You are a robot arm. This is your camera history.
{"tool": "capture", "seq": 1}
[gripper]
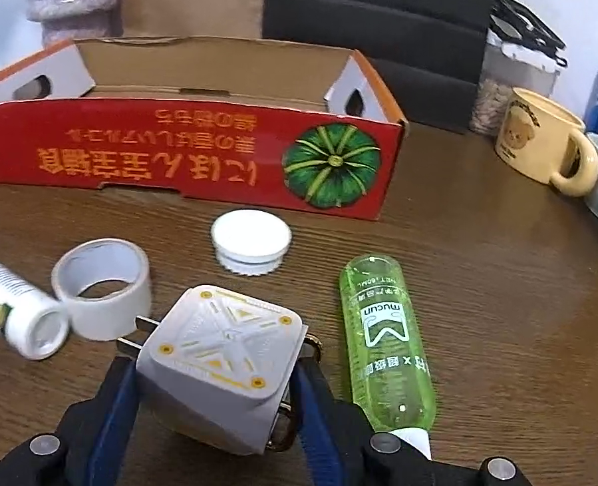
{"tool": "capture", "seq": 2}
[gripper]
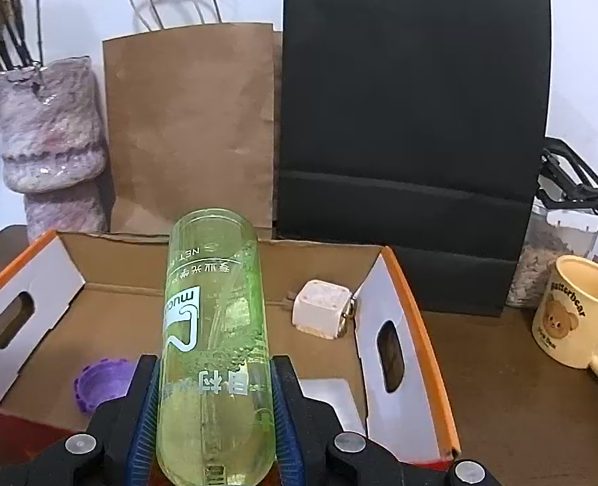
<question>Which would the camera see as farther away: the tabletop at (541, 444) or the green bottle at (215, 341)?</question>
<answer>The tabletop is the farther one.</answer>
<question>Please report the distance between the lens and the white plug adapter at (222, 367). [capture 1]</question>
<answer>That's 4.1 inches.</answer>
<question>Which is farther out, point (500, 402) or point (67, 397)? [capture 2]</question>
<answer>Point (500, 402) is the more distant one.</answer>
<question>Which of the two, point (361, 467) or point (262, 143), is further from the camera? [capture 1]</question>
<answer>Point (262, 143) is farther.</answer>
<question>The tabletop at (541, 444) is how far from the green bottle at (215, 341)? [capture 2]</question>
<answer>Around 11.4 inches.</answer>
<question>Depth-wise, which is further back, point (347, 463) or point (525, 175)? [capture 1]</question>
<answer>Looks like point (525, 175).</answer>
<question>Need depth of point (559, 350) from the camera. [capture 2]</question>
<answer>It's 13.0 inches away.</answer>
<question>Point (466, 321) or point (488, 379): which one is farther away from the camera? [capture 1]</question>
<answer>Point (466, 321), by depth.</answer>
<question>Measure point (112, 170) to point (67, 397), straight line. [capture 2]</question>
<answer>It's about 11.3 inches.</answer>
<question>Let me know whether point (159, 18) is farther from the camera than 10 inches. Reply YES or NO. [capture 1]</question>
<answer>YES</answer>
